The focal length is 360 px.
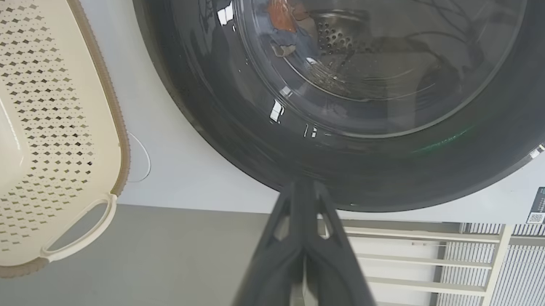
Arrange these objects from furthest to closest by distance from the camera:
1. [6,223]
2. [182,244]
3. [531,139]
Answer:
[182,244], [6,223], [531,139]

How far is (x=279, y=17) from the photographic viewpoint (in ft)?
1.38

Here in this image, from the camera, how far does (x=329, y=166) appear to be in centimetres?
42.3

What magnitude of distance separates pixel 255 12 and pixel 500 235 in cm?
48.5

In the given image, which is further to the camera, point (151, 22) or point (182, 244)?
point (182, 244)

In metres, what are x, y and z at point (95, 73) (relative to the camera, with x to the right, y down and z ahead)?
(-0.215, -0.099, 0.456)

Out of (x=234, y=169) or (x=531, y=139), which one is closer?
(x=531, y=139)

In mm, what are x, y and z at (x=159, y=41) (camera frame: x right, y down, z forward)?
(-119, -119, 388)

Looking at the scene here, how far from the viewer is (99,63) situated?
451 mm

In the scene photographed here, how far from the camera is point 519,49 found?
1.039 feet

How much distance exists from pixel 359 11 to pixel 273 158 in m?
0.20

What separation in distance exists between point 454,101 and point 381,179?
0.12 meters

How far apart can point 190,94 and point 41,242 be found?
0.22 metres

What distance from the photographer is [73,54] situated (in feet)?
1.46

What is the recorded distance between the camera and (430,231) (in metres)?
0.57

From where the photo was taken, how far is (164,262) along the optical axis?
81.2cm

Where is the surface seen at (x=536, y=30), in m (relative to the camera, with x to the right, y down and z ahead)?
(0.249, -0.115, 0.300)

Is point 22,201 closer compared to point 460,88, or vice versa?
point 460,88

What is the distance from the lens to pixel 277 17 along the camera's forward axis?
16.50 inches

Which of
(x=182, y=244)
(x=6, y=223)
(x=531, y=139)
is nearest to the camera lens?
(x=531, y=139)

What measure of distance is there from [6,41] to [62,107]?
9.7cm

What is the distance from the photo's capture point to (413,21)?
1.178 ft

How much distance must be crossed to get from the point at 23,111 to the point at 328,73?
0.40 m
